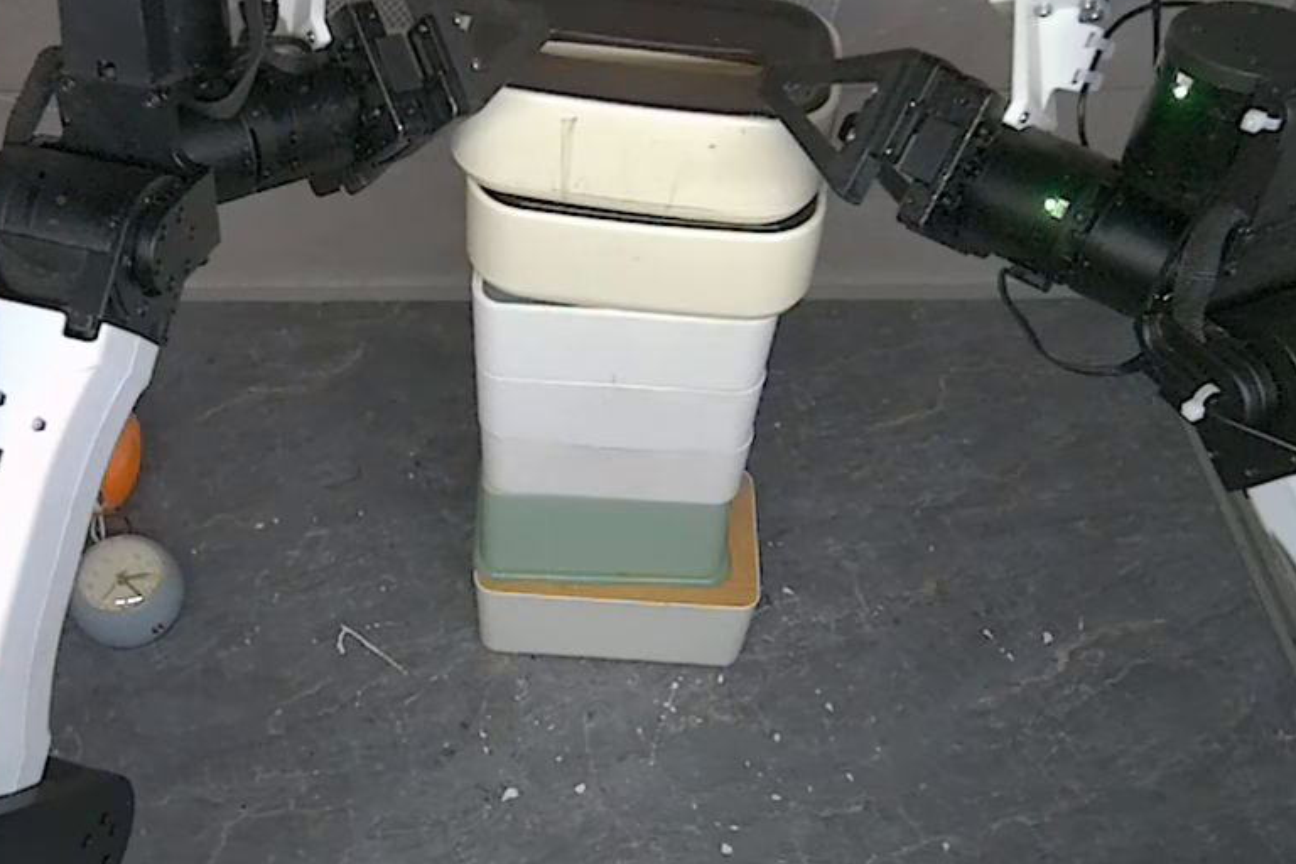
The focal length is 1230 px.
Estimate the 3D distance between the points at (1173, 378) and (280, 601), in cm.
72.6
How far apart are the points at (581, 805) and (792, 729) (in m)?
0.17
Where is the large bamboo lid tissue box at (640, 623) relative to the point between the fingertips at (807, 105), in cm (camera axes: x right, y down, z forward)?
-5.1, 31.4, 32.5
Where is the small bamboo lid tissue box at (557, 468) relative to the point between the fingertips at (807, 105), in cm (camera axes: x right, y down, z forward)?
-11.6, 19.1, 22.1
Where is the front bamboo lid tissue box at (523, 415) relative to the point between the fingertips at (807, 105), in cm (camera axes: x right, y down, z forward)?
-13.9, 15.5, 17.5
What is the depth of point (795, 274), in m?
0.68
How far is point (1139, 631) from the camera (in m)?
1.00
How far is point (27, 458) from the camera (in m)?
0.45
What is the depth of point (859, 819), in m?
0.90
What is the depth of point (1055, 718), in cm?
95.0
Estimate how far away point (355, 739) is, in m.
0.94
